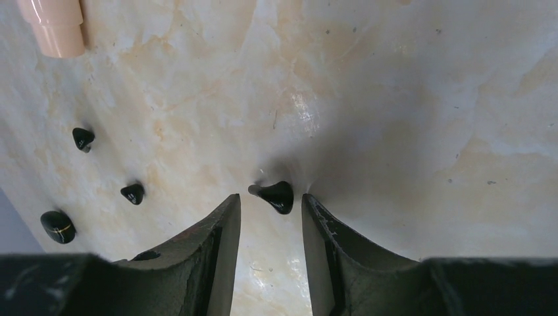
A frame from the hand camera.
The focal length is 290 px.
the spot at pixel (110, 170) depth (millimeters): 263
the spot at pixel (73, 143) depth value (millimeters): 284
closest between the spot at pixel (265, 135) and the spot at pixel (60, 83): spot at pixel (265, 135)
